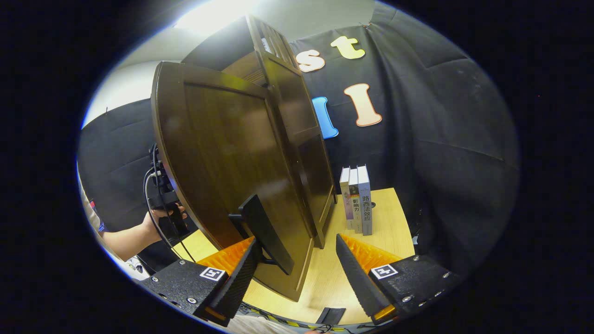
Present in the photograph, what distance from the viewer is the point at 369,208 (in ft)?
0.499

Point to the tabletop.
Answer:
(385,222)
